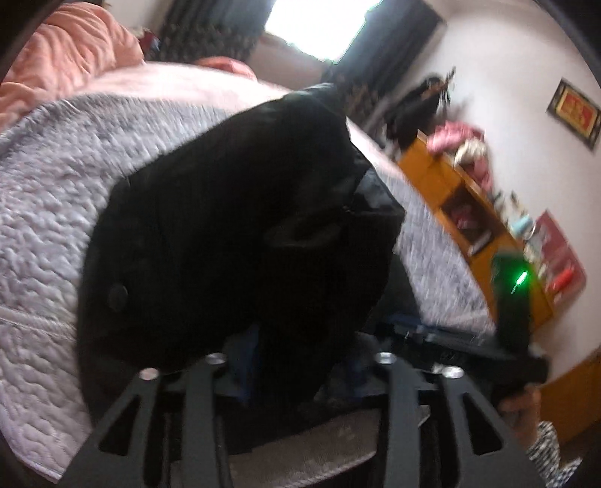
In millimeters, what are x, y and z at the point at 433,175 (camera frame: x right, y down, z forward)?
(1325, -792, 1913)

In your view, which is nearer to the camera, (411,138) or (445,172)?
(445,172)

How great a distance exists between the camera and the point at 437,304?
0.417 m

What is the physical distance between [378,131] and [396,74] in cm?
106.7

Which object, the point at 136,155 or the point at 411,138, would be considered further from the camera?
the point at 411,138

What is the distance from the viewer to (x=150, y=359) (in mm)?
143

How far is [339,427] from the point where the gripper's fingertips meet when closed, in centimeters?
16.9

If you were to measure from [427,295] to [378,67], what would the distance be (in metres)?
3.519

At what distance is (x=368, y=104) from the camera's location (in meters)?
2.852

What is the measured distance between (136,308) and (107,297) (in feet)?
0.092

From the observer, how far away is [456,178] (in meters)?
1.691

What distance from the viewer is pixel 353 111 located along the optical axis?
2.926 meters

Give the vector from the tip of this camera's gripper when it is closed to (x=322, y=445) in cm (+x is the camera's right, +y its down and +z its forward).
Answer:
(2.3, 16.1, 4.7)

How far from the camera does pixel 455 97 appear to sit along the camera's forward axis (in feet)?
6.113

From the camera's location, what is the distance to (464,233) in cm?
174.8

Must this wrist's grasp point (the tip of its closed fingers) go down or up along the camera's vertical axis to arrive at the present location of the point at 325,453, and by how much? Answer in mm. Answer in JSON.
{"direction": "down", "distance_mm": 170}

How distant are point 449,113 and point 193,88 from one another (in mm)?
2874

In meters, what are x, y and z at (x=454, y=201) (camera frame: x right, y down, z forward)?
(1.478, -0.517, 1.809)

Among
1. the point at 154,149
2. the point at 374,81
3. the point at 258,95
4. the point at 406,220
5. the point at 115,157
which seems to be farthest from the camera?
the point at 374,81

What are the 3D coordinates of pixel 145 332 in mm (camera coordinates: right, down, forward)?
(-123, 61, 146)

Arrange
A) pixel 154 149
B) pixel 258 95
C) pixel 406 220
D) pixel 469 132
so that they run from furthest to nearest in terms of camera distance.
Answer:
pixel 469 132, pixel 258 95, pixel 406 220, pixel 154 149

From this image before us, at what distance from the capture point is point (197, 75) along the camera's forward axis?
76.2 centimetres

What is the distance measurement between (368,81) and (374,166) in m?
2.895

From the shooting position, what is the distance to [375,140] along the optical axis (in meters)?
2.994

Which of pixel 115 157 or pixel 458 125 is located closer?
pixel 115 157

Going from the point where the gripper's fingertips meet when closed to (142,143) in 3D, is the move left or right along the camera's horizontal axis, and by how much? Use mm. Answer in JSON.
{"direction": "left", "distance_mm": 279}

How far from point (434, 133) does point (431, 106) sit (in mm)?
351
